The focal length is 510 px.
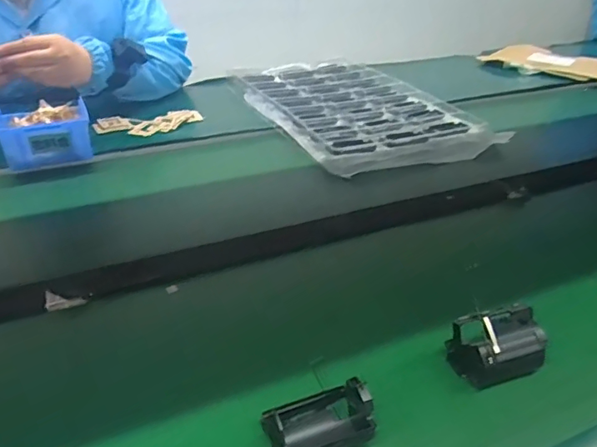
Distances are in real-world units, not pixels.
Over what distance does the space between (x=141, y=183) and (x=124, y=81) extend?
215mm

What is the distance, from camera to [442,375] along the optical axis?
1.385 ft

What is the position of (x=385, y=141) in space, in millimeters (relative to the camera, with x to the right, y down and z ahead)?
(133, -126, 782)

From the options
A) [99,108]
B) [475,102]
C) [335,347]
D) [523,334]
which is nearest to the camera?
[523,334]

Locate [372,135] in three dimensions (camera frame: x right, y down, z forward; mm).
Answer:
(115, -137, 797)

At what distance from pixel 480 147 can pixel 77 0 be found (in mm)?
781

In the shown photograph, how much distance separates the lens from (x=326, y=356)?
560mm

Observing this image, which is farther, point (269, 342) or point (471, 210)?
point (471, 210)

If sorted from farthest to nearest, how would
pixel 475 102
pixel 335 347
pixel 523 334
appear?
pixel 475 102, pixel 335 347, pixel 523 334

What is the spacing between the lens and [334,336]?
1.824ft

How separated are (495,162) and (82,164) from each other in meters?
0.628

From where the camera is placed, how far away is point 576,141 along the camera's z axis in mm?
1197

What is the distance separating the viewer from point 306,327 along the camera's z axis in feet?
1.834

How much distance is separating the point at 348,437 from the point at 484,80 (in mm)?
1167

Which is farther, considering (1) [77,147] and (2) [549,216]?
(1) [77,147]

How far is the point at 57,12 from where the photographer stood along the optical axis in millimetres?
959

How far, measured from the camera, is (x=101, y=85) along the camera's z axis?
34.30 inches

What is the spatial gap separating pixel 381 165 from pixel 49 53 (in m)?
0.523

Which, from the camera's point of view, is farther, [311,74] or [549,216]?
[311,74]

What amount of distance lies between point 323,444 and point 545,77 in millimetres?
1059

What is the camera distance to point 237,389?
55.9 centimetres

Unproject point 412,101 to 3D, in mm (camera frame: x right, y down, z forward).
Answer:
(209, -225, 941)

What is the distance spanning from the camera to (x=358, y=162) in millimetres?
750
